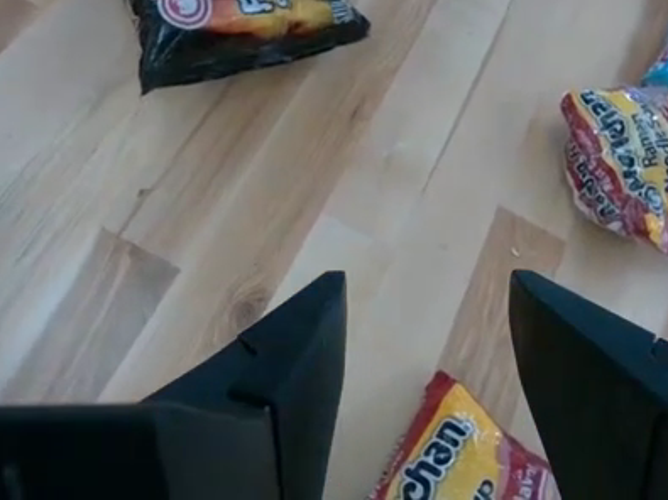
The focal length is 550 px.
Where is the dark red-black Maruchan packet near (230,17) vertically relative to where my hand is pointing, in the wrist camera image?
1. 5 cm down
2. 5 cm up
2.

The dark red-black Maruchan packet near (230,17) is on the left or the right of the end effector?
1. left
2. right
1.

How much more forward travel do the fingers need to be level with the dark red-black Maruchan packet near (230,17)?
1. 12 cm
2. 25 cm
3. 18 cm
3.

